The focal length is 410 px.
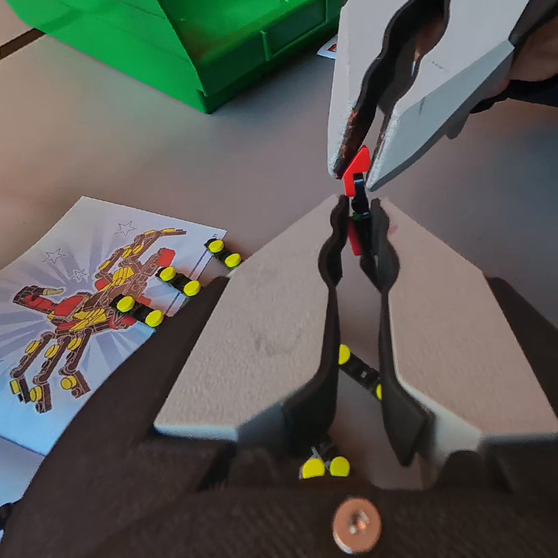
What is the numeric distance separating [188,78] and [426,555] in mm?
311

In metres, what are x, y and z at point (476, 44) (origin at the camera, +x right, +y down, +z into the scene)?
(0.064, -0.075, 0.115)

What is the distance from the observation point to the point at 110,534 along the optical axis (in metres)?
0.06

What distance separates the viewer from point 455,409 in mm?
65

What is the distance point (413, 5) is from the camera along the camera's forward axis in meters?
0.13

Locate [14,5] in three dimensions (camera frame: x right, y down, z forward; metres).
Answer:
(-0.238, -0.261, 0.423)

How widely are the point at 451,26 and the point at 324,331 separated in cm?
11.1

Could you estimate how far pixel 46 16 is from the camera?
386 mm

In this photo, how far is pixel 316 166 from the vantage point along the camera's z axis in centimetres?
27.7

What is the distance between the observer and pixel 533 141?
260 mm

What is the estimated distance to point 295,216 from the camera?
25.7cm

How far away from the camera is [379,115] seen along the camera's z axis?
29.9cm

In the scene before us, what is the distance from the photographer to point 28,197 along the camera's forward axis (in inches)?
11.80

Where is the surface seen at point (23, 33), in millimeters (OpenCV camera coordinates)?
(-232, -238, 430)

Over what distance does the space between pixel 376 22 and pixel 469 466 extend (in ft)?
0.45
